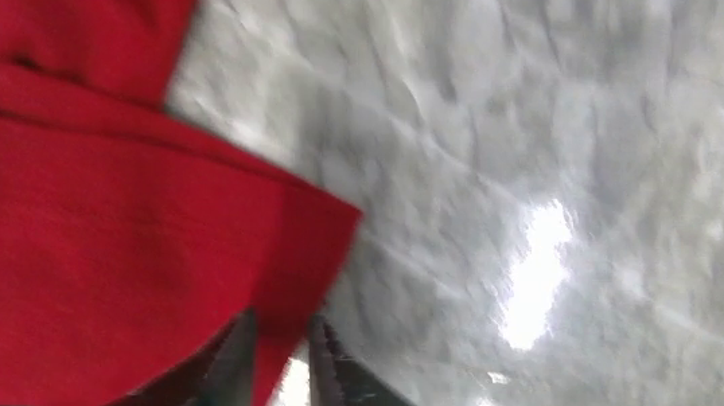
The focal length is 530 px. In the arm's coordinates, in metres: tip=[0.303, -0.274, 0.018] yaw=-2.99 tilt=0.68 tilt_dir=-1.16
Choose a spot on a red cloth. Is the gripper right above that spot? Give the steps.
Red cloth: pixel (69, 238)
Where the gripper would land: (282, 323)
Gap right in the picture ≈ -0.056 m
Gap up in the picture ≈ 0.025 m
Picture right, in the arm's axes = (cos(yaw), sin(yaw)) = (cos(-2.99), sin(-2.99)) = (-0.989, -0.151)
Picture up, in the arm's axes = (-sin(yaw), cos(yaw)) = (0.151, -0.989)
Move = gap right * picture right + gap up * picture up = -0.056 * (-0.989, -0.151) + 0.025 * (0.151, -0.989) = (0.059, -0.016) m
New position = tip + move = (0.303, -0.274) + (0.059, -0.016) = (0.362, -0.290) m
Length of the move = sqrt(0.059^2 + (-0.016)^2) = 0.061 m
Lined up (within 0.02 m)? 0.061 >= 0.02, so no
